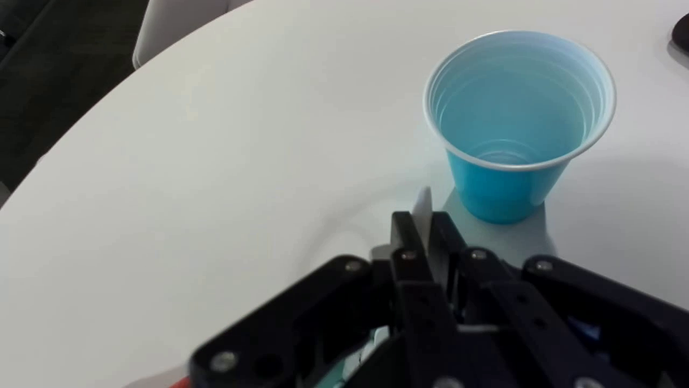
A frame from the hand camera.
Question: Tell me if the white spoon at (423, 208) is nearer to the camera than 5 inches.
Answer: no

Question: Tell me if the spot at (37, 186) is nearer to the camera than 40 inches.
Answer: yes

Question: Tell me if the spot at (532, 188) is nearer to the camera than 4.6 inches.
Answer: no

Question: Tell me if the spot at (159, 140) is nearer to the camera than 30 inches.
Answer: yes

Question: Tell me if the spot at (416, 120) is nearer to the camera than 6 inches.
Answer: no

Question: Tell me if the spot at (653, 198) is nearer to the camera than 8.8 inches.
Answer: no

